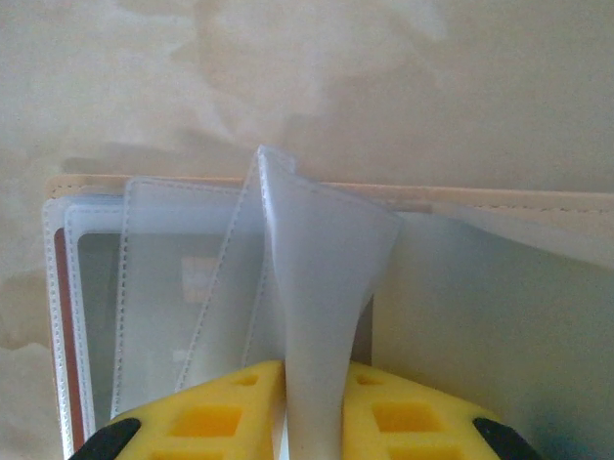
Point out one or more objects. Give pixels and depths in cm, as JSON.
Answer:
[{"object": "holder", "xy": [521, 202], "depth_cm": 7.7}]

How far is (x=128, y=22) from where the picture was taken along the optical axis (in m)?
0.098

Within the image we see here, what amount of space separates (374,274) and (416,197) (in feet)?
0.063

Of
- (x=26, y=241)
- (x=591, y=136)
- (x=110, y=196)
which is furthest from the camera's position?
(x=26, y=241)

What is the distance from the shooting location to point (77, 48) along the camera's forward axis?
103 mm

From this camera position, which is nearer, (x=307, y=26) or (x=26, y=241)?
(x=307, y=26)

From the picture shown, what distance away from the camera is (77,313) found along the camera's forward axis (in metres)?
0.101

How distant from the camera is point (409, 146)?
83 millimetres

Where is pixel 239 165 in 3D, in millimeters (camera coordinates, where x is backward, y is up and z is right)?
(-95, 16, -17)

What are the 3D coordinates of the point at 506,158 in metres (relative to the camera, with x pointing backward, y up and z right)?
(-0.078, 0.015, 0.041)

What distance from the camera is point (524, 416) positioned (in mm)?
84

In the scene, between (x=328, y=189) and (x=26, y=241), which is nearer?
(x=328, y=189)

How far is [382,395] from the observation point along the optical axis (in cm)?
7.1

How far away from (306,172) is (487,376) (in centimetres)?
6.1

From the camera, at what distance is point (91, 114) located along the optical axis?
105 mm

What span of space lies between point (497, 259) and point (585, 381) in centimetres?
3.1

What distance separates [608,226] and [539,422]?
45 millimetres

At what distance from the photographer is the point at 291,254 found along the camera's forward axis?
8.1cm
